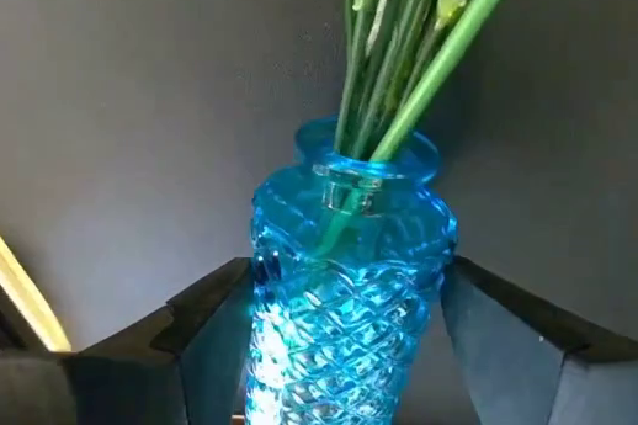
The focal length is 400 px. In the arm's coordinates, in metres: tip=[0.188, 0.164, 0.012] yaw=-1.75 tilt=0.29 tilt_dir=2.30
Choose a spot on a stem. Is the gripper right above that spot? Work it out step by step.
Stem: pixel (395, 133)
Spot straight below the gripper: (352, 276)
Error right in the picture ≈ 0.007 m
Error up in the picture ≈ 0.044 m
Picture right, in the arm's axes = (cos(yaw), sin(yaw)) = (cos(-1.75), sin(-1.75)) = (-0.178, -0.984)
Picture up, in the arm's axes = (-sin(yaw), cos(yaw)) = (0.984, -0.178)
Move = error right × picture right + error up × picture up = 0.007 × (-0.178, -0.984) + 0.044 × (0.984, -0.178) = (0.042, -0.015) m
Target = tip + move = (0.188, 0.164) + (0.042, -0.015) = (0.230, 0.149) m
Length of the move = √(0.042² + (-0.015)²) = 0.045 m
Lined up (within 0.02 m)? 0.045 ≥ 0.02, so no
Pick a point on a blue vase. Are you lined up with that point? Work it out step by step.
Blue vase: pixel (355, 228)
Spot straight below the gripper: (352, 276)
Error right in the picture ≈ 0.001 m
Error up in the picture ≈ 0.027 m
Picture right, in the arm's axes = (cos(yaw), sin(yaw)) = (cos(-1.75), sin(-1.75)) = (-0.178, -0.984)
Picture up, in the arm's axes = (-sin(yaw), cos(yaw)) = (0.984, -0.178)
Move = error right × picture right + error up × picture up = 0.001 × (-0.178, -0.984) + 0.027 × (0.984, -0.178) = (0.026, -0.006) m
Target = tip + move = (0.188, 0.164) + (0.026, -0.006) = (0.214, 0.158) m
Length of the move = √(0.026² + (-0.006)²) = 0.027 m
Lined up (within 0.02 m)? 0.027 ≥ 0.02, so no
